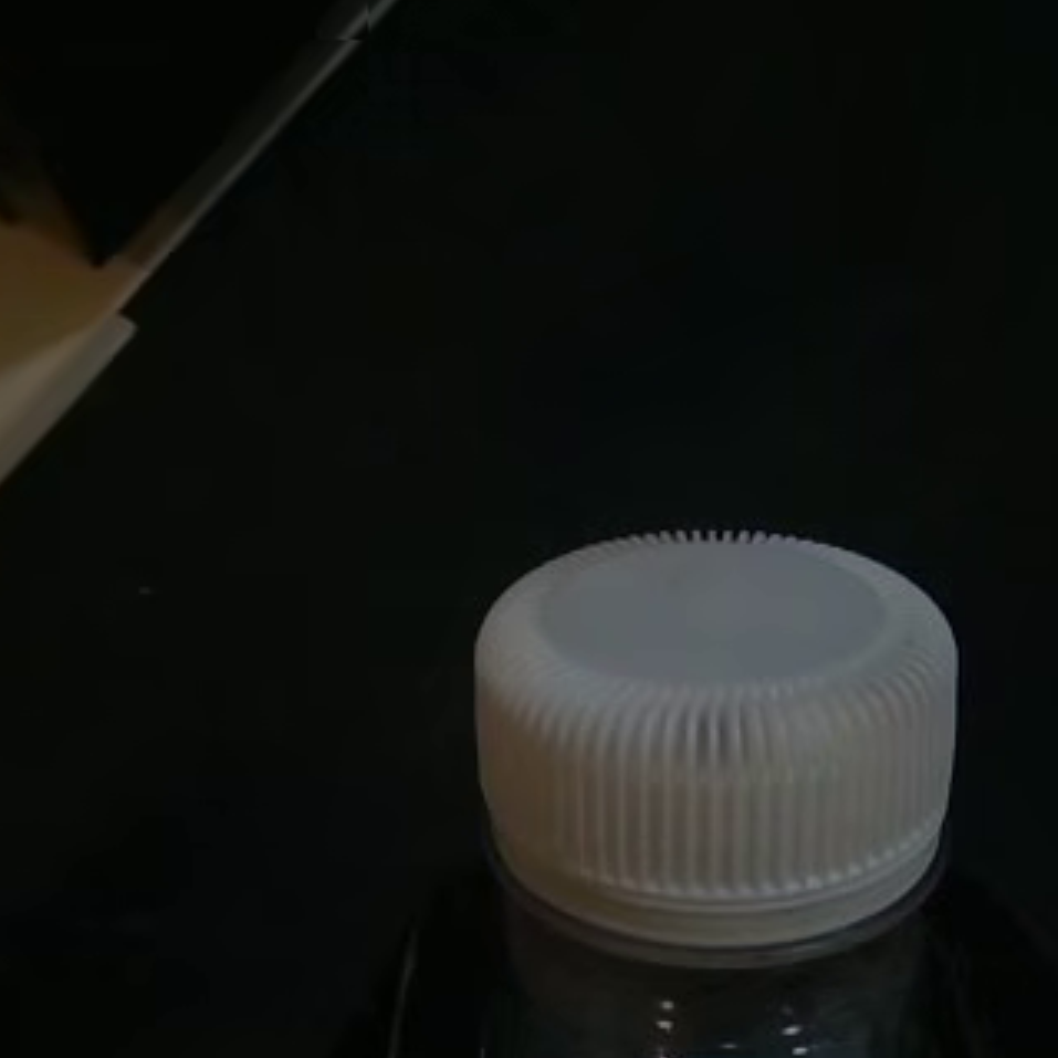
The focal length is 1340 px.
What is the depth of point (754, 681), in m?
0.070
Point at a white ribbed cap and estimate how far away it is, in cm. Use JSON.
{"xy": [714, 734], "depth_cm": 6.8}
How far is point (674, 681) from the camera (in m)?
0.070
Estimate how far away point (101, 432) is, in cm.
59.4
